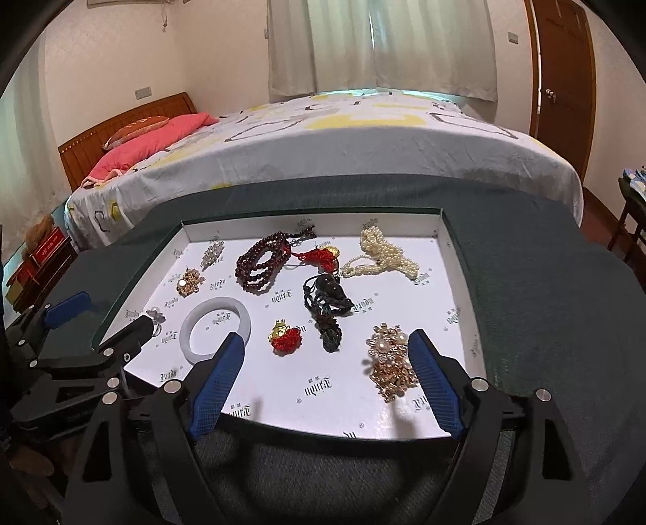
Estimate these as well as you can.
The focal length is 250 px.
closest to lens, the spot at pixel (356, 177) or the spot at pixel (316, 309): The spot at pixel (316, 309).
the spot at pixel (137, 372) depth estimate: 17 centimetres.
Distance (the spot at pixel (316, 326), the spot at pixel (356, 177)): 31 centimetres.
the spot at pixel (311, 132) camera depth: 42 centimetres.
